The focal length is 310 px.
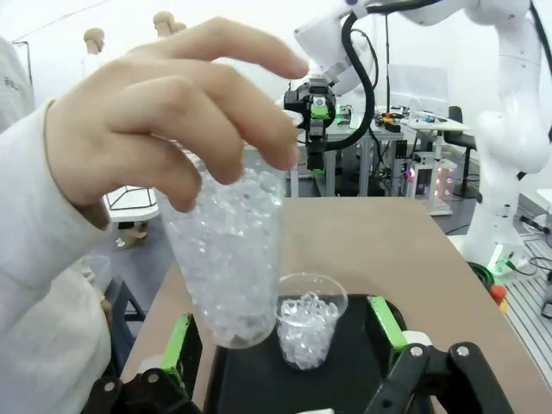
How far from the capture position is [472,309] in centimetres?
44.7

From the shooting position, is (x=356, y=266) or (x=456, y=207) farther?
(x=456, y=207)

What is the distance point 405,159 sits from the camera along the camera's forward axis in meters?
2.52

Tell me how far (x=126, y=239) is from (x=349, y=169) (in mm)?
2070

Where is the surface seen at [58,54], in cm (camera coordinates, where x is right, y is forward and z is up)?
(-309.0, 304.7, 232.3)

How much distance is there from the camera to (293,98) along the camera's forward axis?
50.3cm

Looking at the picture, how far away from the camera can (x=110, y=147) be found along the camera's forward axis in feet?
0.39

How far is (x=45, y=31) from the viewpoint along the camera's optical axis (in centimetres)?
284.6

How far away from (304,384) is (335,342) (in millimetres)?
80

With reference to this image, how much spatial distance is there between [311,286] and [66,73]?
4.63m

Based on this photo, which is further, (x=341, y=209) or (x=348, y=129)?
(x=348, y=129)

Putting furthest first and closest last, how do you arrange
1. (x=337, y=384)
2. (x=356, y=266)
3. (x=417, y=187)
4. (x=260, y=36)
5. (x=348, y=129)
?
(x=417, y=187)
(x=348, y=129)
(x=356, y=266)
(x=337, y=384)
(x=260, y=36)

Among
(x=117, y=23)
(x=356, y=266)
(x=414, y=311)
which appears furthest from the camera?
(x=117, y=23)

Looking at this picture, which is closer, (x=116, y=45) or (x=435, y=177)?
(x=435, y=177)

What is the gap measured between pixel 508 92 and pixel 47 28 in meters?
5.09

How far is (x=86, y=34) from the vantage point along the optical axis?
5.255 ft

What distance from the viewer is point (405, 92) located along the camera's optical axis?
2.21 m

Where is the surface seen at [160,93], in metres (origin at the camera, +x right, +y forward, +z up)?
(-0.047, 0.107, 0.050)

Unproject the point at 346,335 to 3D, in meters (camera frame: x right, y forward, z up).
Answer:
(0.092, 0.418, -0.161)

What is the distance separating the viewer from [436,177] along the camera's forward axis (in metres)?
2.45

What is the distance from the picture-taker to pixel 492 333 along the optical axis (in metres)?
0.39

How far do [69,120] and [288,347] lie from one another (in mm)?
316

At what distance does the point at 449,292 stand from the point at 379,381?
0.24m
